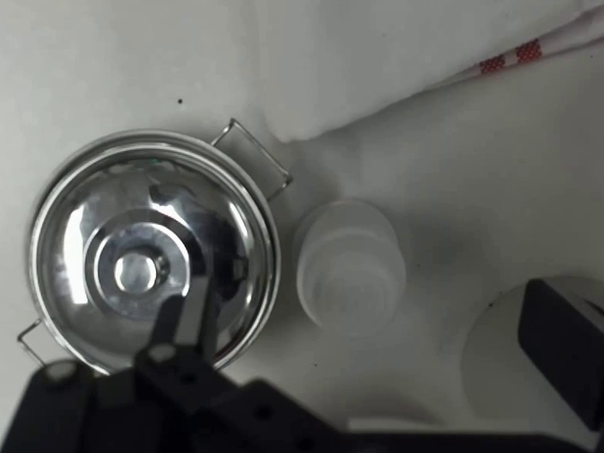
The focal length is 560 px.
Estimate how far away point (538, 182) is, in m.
0.23
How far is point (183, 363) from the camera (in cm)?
11.2
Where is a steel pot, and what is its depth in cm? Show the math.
Location: (153, 203)
Edges: (29, 232), (280, 257)
Size in pixels = √((280 - 29)² + (257 - 232)²) = 252 px
Actual size ≈ 9.8 cm
Depth = focal length · actual size / size in pixels = 560 · 9.8 / 252 = 21.8 cm
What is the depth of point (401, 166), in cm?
23.7
